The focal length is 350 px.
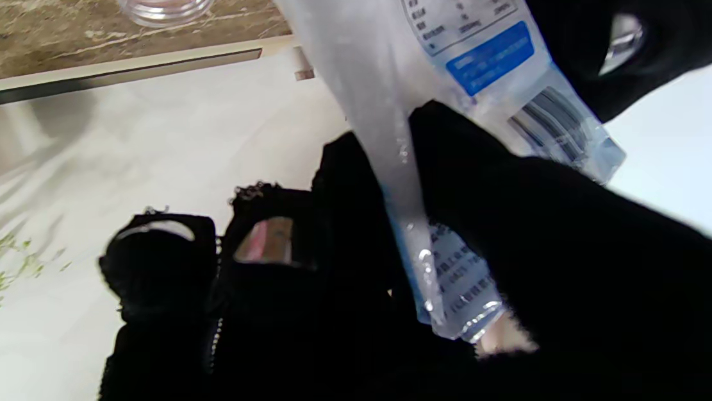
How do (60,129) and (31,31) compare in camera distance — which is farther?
(60,129)

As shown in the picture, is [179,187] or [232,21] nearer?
[232,21]

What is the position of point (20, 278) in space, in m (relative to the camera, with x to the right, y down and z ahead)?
(-0.474, 0.110, 0.473)

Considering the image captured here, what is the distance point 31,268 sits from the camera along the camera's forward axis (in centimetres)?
48.0

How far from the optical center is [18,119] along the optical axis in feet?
1.573

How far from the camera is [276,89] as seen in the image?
690 mm

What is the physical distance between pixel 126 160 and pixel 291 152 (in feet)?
0.927

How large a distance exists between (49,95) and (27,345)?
361 mm

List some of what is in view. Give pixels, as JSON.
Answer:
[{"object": "pouch", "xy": [431, 59]}]

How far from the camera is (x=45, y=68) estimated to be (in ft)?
1.388

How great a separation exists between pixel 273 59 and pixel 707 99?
2.642 ft

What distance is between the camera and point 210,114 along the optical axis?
62.3cm

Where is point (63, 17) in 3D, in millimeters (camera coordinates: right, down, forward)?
(-304, -190, 343)

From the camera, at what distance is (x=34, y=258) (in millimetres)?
483

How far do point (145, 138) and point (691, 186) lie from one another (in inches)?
40.09

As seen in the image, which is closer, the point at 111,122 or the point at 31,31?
the point at 31,31

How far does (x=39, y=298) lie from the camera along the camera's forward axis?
483mm

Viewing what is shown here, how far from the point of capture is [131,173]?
55.3cm
